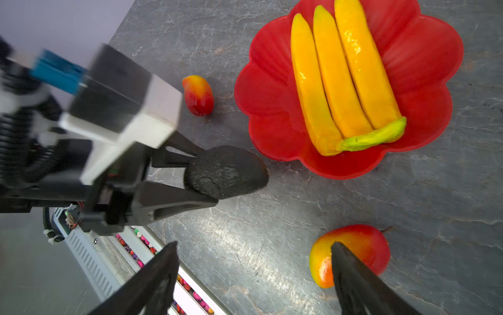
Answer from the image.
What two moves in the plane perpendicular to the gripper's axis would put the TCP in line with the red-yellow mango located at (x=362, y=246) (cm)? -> right by 10.7 cm; down by 6.7 cm
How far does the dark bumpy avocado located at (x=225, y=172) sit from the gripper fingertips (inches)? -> 3.3 in
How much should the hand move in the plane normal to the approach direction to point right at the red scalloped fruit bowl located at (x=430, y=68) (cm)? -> right by 20.1 cm; up by 7.6 cm
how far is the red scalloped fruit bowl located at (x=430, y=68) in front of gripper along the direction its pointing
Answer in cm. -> 15.1 cm
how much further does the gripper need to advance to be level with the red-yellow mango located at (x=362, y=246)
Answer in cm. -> 5.2 cm
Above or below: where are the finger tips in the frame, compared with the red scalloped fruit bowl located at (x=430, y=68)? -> below
